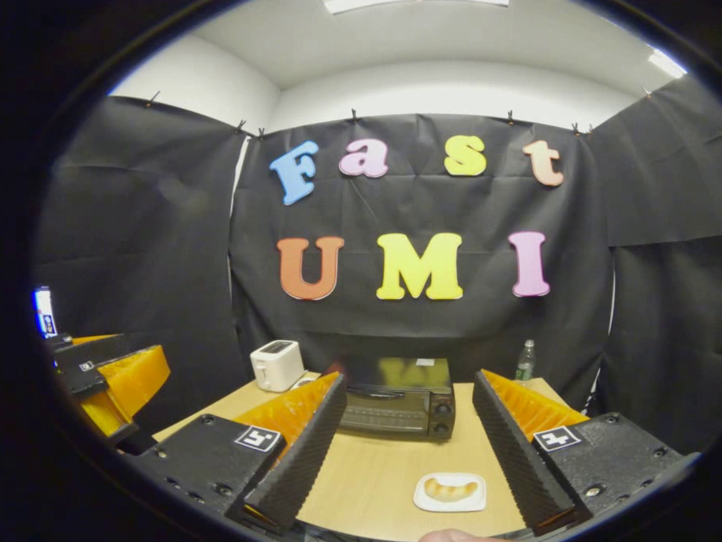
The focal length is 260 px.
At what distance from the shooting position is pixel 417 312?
3.348 ft

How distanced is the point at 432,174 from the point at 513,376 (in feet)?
3.653

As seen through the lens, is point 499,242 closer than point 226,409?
No

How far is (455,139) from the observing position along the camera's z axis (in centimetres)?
99.8

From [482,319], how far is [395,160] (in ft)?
2.919

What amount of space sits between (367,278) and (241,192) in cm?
78.2

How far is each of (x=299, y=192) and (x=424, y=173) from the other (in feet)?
1.903

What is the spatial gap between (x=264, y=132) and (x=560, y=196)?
162.4 cm

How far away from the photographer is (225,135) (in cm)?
102.1

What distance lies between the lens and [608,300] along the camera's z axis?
74.1 centimetres

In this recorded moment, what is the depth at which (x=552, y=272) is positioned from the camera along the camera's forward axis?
0.864 meters

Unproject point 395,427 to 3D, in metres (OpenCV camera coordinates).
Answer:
(0.068, 0.448, 0.524)

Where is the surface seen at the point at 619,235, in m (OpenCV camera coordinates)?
(1.116, -0.201, 0.660)

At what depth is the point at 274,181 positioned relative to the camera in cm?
113.7

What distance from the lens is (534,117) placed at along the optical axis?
0.884 m

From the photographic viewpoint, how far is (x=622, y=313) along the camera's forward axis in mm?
640

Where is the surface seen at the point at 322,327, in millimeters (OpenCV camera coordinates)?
(-173, 274, 1076)

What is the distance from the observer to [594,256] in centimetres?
77.7

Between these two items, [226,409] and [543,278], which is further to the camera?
[543,278]

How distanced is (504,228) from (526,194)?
0.732 ft
